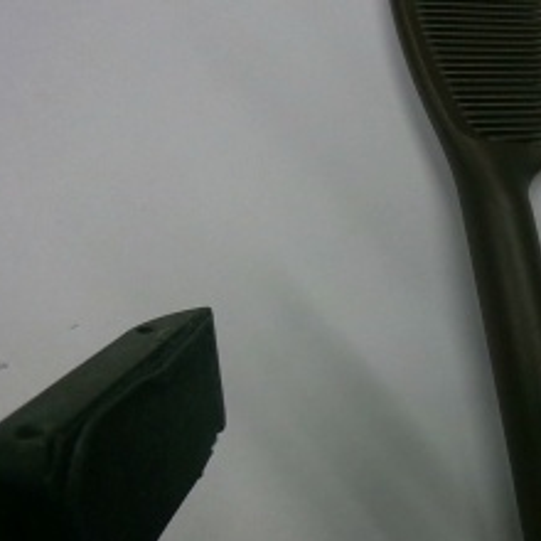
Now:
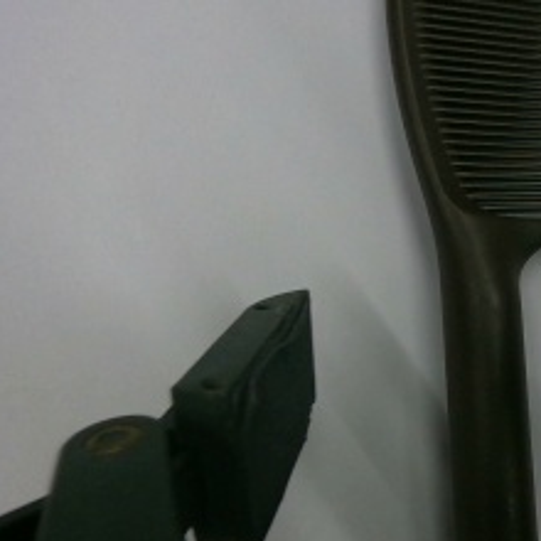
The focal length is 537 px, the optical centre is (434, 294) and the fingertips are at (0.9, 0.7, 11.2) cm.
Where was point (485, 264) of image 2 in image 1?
[496, 179]
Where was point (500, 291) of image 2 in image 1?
[513, 205]
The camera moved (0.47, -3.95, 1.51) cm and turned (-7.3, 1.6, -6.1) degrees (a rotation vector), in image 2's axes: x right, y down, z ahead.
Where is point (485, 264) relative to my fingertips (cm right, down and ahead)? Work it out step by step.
Same point in image 1: (496, 179)
Lens distortion: small
Corrected for the turn = (496, 179) rotated by (7.3, -1.6, 6.1) degrees = (499, 112)
Parallax in y = 112 - 264 = -152 px
Pixels from centre = 112 - 294 = -182 px
Depth = (focal length * move down - pixels from centre * move ahead) / parallax = (537 * (-3.95) - (-182) * 1.51) / (-152) = (-2121.15 - (-274.82)) / (-152) = -1846.33 / (-152) = 12.1 cm
Right of the camera = (x - centre x) * depth / focal length = (485 - 434) * 12.1 / 537 = 1.1 cm
Down from the camera = (y - centre y) * depth / focal length = (264 - 294) * 12.1 / 537 = -0.7 cm
From the fingertips = (right, down, depth) - fingertips = (1.1, -0.7, 12.1) - (0.9, 0.7, 11.2) = (0.2, -1.4, 0.9) cm
Between the fingers? maybe
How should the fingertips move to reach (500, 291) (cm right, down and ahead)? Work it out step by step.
Same point in image 1: (513, 205)
Lens distortion: small
Corrected for the turn = (513, 205) rotated by (7.3, -1.6, 6.1) degrees = (513, 142)
Parallax in y = 142 - 291 = -149 px
Pixels from centre = 142 - 294 = -152 px
Depth = (focal length * move down - pixels from centre * move ahead) / parallax = (537 * (-3.95) - (-152) * 1.51) / (-149) = (-2121.15 - (-229.52)) / (-149) = -1891.63 / (-149) = 12.7 cm
Right of the camera = (x - centre x) * depth / focal length = (500 - 434) * 12.7 / 537 = 1.6 cm
Down from the camera = (y - centre y) * depth / focal length = (291 - 294) * 12.7 / 537 = -0.1 cm
From the fingertips = (right, down, depth) - fingertips = (1.6, -0.1, 12.7) - (0.9, 0.7, 11.2) = (0.7, -0.8, 1.5) cm
Between the fingers? no
